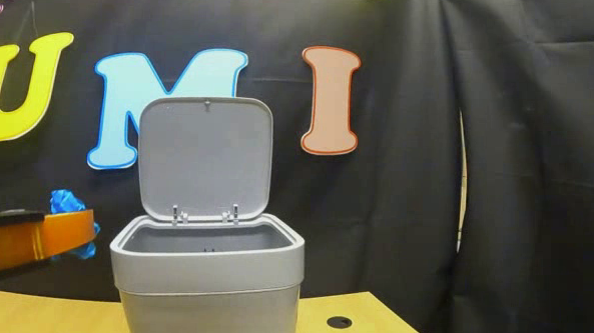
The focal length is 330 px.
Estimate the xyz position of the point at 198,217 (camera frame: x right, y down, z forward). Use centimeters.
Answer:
(-14.3, 8.2, 44.2)

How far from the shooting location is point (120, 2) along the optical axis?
594 millimetres

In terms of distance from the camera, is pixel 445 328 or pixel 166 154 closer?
pixel 166 154

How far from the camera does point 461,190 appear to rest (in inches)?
30.71

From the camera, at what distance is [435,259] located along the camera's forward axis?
79.1 centimetres

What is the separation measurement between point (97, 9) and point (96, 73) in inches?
8.45

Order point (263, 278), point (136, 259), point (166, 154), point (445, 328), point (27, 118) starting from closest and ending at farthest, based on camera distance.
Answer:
1. point (136, 259)
2. point (263, 278)
3. point (166, 154)
4. point (27, 118)
5. point (445, 328)

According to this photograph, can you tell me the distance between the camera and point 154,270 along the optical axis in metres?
0.249

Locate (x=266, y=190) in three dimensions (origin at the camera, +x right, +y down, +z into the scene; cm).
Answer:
(-4.4, 4.0, 46.9)

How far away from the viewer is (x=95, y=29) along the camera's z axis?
0.576 meters

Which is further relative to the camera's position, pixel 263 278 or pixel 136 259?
pixel 263 278

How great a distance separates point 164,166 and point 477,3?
0.916 metres

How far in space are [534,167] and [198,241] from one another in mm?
715

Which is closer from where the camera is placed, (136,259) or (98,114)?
(136,259)

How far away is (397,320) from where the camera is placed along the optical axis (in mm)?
620

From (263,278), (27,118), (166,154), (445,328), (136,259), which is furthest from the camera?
(445,328)

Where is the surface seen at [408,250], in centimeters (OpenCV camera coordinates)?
(30.6, 25.0, 79.6)

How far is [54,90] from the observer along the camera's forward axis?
549mm

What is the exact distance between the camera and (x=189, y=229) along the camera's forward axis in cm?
43.3

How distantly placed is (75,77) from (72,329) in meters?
0.620

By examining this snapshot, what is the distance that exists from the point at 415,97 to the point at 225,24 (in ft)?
1.704

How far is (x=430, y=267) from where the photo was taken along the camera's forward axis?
79.2cm

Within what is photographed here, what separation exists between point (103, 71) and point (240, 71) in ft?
1.017
